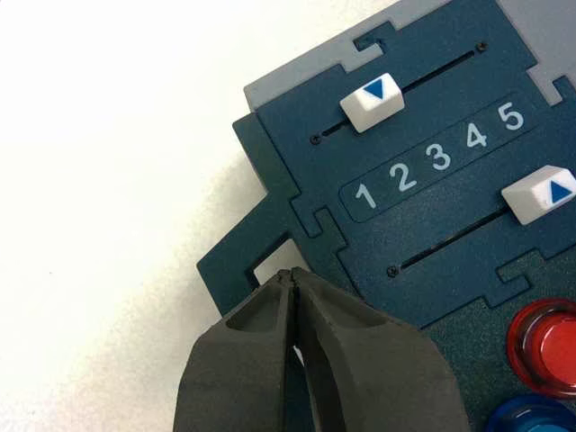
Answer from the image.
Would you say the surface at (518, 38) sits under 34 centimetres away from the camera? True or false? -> true
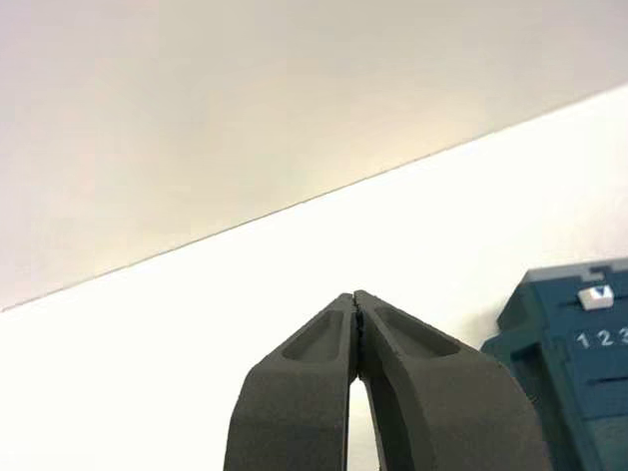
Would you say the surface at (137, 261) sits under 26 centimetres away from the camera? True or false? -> false
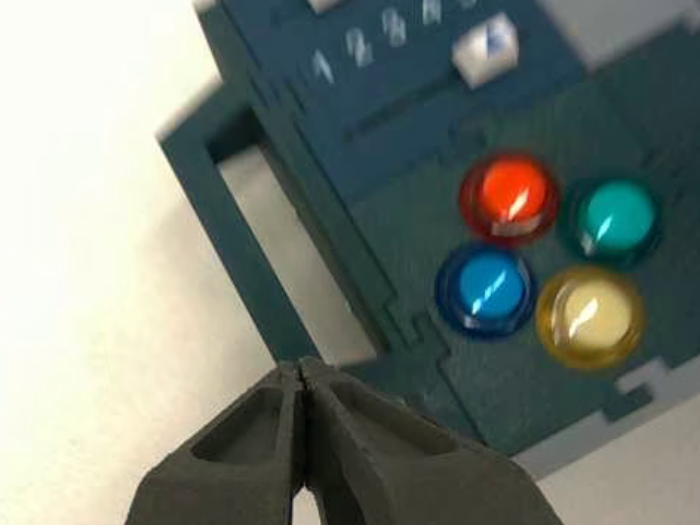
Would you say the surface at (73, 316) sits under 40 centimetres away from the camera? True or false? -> true
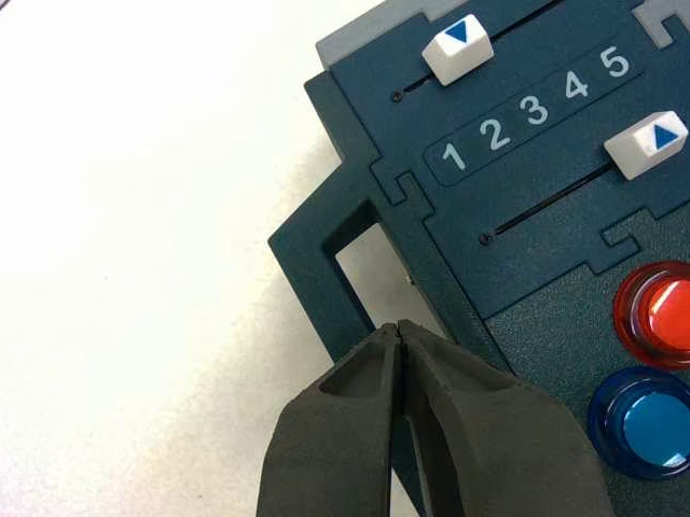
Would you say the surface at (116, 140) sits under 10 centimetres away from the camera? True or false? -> false
